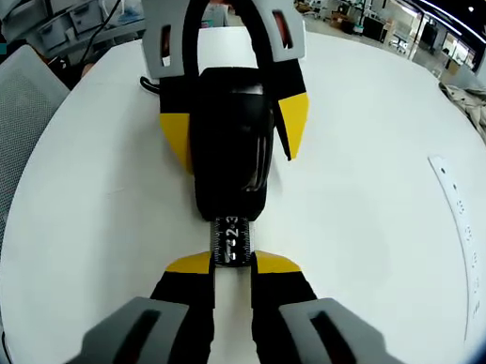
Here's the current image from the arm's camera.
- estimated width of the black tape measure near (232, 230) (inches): 0.9
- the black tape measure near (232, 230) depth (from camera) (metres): 0.117
